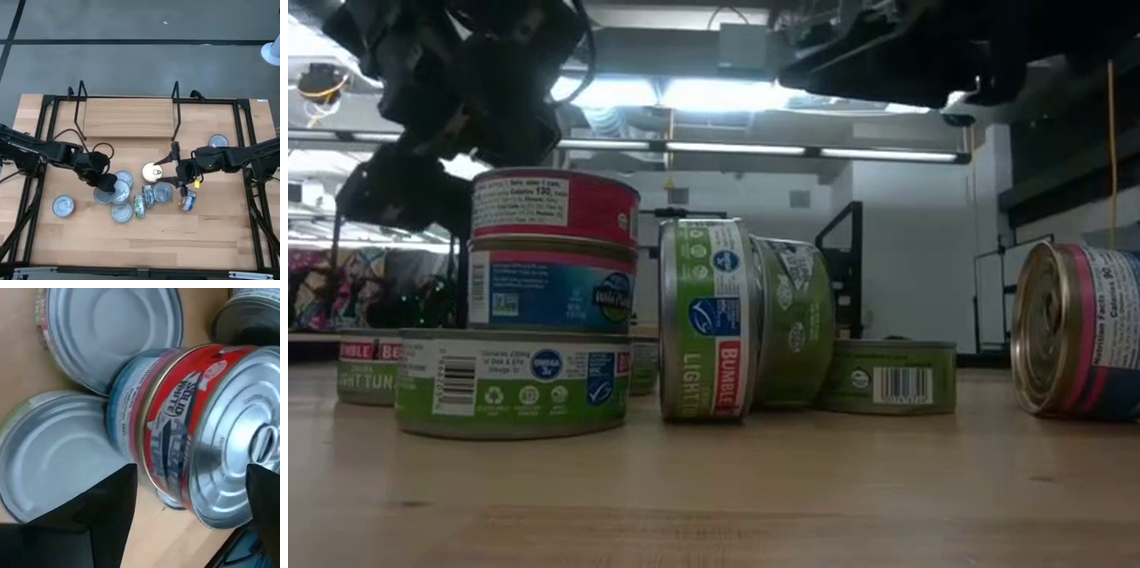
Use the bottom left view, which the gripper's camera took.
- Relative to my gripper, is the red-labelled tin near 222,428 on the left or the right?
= right
